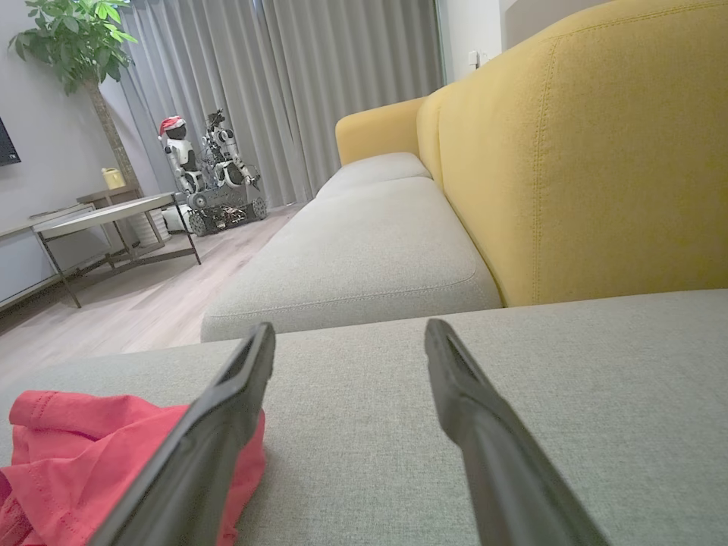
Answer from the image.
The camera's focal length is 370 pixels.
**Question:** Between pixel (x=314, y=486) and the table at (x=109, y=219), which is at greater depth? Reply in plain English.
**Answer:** That would be the table at (x=109, y=219).

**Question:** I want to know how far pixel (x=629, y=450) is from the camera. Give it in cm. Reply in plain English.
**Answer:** The camera is 23.2cm from pixel (x=629, y=450).

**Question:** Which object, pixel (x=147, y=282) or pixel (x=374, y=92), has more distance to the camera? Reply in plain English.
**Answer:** The more distant is pixel (x=374, y=92).

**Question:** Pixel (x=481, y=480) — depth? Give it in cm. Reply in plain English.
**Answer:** About 7.0cm from the camera.

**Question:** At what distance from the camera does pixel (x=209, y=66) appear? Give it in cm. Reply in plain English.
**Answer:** Roughly 353.3cm.

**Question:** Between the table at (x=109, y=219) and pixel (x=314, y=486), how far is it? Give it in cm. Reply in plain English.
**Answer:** Just about 230.5cm.

